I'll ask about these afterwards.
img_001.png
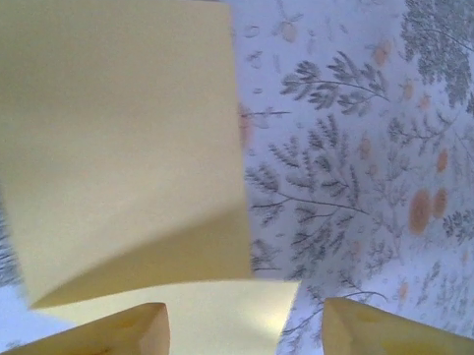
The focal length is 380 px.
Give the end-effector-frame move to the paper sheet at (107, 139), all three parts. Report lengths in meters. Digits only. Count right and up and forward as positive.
(-0.050, 0.023, 0.064)
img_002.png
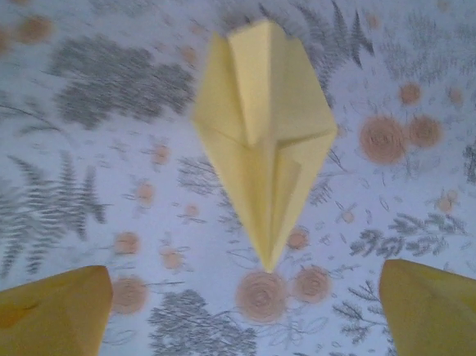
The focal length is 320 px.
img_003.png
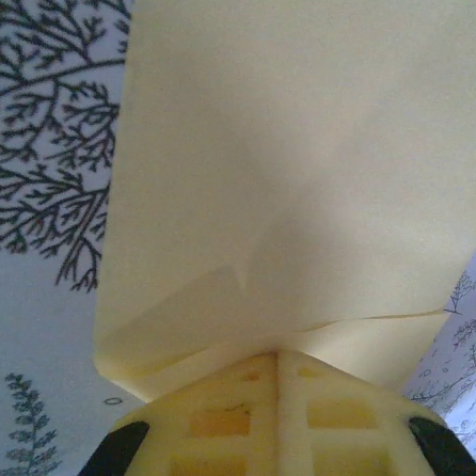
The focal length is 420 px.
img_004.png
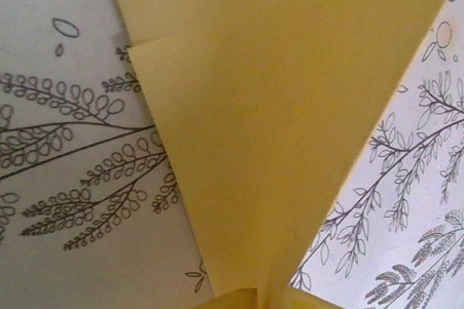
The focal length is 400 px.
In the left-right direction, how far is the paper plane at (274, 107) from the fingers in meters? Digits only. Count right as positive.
0.002
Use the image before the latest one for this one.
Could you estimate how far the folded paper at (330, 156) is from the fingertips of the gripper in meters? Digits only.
0.051
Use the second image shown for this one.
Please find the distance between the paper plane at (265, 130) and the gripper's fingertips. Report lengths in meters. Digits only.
0.163
